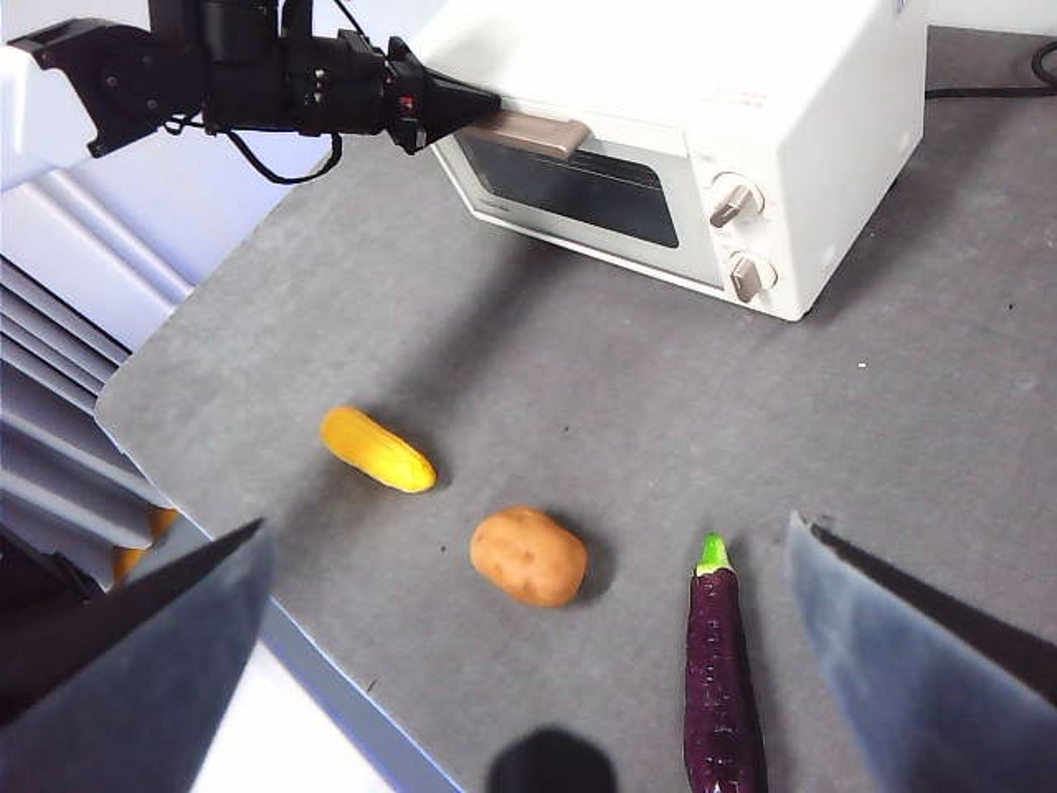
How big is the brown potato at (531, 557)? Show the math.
Real size: about 8.6 cm
Edge pixels: (481, 522), (578, 590)
Size in pixels = sqrt((578 - 481)^2 + (590 - 522)^2) = 118 px
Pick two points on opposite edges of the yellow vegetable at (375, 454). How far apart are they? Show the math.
Real size: about 3.9 cm
Edge pixels: (364, 471), (391, 433)
Size in pixels = sqrt((391 - 364)^2 + (471 - 433)^2) = 47 px
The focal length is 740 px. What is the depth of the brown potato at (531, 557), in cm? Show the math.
Depth = focal length * real size / size in pixels = 740 * 8.6 / 118 = 53.9 cm
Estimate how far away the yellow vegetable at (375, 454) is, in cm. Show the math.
Depth = focal length * real size / size in pixels = 740 * 3.9 / 47 = 61.4 cm
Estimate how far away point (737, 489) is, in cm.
54.2
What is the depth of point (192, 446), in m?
0.770
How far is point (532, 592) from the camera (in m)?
0.510
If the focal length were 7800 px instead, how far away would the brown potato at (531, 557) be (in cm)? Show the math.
Depth = focal length * real size / size in pixels = 7800 * 8.6 / 118 = 568.5 cm
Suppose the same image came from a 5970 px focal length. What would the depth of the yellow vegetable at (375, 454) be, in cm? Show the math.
Depth = focal length * real size / size in pixels = 5970 * 3.9 / 47 = 495.4 cm
